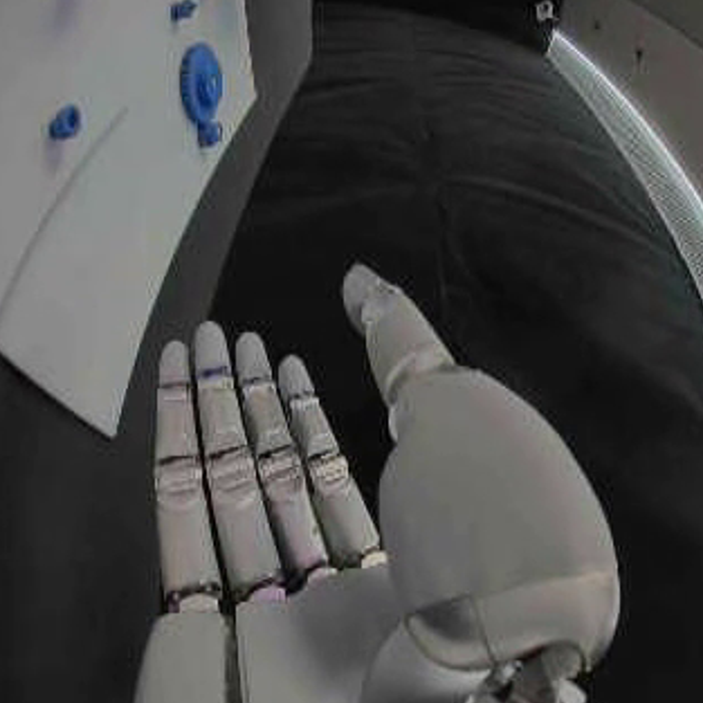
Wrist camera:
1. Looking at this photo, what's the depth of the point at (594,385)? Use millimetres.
606 mm
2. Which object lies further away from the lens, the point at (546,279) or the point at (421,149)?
the point at (421,149)
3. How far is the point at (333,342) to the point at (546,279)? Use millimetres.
611 mm
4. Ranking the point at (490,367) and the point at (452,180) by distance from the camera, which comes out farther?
the point at (452,180)
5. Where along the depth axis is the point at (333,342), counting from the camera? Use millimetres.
672 mm
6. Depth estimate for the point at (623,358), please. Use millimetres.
631 mm
